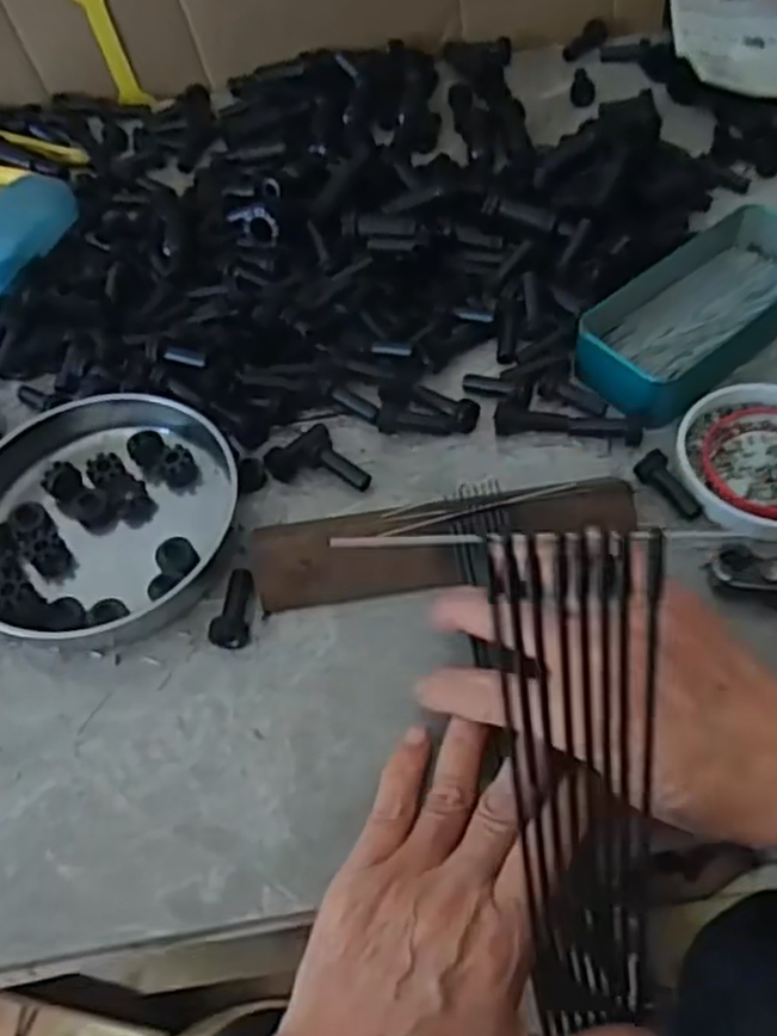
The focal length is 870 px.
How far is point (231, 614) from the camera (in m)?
0.402
